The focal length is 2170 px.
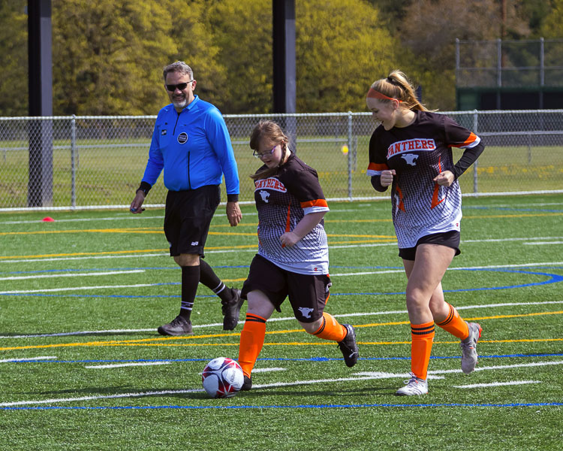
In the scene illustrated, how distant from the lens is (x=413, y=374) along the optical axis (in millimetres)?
12359

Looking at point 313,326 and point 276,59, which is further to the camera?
point 276,59

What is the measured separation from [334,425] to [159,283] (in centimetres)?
1181

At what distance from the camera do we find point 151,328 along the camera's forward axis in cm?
1744

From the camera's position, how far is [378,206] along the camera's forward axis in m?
42.2

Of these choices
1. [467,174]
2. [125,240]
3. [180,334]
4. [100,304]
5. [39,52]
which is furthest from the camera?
[467,174]

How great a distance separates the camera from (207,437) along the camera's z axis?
10.4 metres

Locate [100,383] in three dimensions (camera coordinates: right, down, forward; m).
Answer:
(-1.11, 0.96, 13.22)

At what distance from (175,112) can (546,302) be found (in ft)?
14.4

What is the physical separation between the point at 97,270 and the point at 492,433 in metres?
14.5

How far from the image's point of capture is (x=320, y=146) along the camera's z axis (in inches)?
2761

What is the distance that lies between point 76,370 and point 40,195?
2697cm

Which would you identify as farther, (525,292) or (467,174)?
(467,174)

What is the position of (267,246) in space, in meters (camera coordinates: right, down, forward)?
(-0.08, 0.13, 12.92)

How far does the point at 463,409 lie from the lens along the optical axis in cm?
1152

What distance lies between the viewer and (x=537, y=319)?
17.8 meters

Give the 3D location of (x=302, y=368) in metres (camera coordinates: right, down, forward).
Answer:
(0.14, 0.92, 13.98)

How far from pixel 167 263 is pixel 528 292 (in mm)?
6291

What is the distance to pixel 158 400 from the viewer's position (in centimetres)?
1217

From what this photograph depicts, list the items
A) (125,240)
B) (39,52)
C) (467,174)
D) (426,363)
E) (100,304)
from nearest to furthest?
(426,363) → (100,304) → (125,240) → (39,52) → (467,174)

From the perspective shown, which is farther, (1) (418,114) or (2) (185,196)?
(2) (185,196)

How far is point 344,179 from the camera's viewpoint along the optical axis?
185ft

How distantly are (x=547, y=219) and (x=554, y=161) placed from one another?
2747 cm
